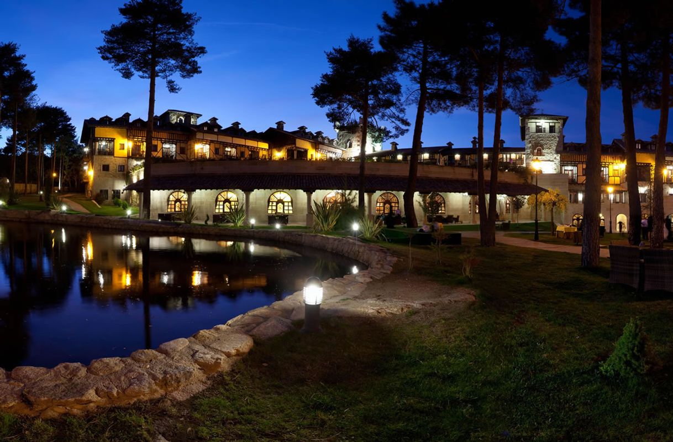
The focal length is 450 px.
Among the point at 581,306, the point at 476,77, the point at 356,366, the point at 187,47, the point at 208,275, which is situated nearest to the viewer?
the point at 356,366

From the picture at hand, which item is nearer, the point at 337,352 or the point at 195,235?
the point at 337,352

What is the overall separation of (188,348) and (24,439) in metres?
1.69

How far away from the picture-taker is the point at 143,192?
86.7 feet

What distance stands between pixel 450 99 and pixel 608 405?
70.6 ft

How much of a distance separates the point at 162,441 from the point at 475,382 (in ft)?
8.82

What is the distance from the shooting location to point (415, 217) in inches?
961

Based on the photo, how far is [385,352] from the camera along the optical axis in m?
4.93

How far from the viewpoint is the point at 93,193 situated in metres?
41.8

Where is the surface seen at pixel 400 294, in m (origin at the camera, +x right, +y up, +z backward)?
(1.11, -1.26, -7.77)

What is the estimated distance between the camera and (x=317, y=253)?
16.4m

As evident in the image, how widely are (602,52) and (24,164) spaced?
234 feet

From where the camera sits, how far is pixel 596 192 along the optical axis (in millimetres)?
10219

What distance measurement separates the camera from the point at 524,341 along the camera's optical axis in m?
4.99

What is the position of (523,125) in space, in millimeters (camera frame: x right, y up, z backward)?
(18393, 9346, -44094)

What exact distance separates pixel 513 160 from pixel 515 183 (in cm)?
1255

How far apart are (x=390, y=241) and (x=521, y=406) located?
530 inches

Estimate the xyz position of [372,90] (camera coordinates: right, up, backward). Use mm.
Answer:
(2034, 7330, -25203)

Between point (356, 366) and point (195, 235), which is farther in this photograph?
point (195, 235)

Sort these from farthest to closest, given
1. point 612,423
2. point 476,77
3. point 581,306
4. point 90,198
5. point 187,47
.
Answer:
point 90,198 > point 187,47 > point 476,77 > point 581,306 > point 612,423

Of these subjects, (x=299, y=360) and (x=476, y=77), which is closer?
(x=299, y=360)

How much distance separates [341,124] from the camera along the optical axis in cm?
2733

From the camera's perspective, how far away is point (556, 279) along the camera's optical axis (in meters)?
8.98
